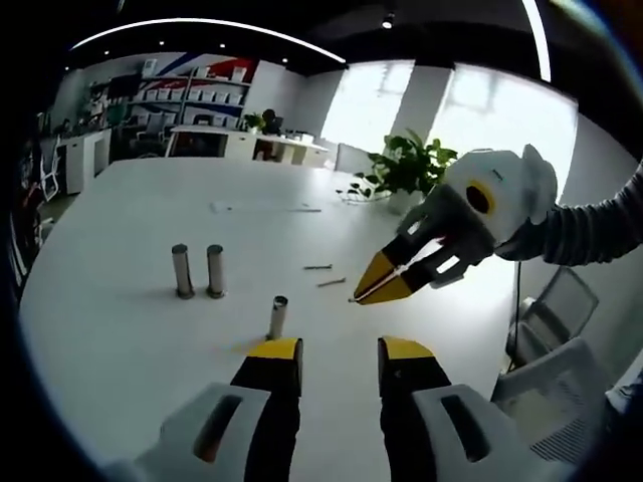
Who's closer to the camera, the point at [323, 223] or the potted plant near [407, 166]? The point at [323, 223]
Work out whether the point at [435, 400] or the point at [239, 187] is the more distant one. The point at [239, 187]
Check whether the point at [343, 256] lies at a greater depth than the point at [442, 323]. Yes
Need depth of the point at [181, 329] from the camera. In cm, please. 17 cm
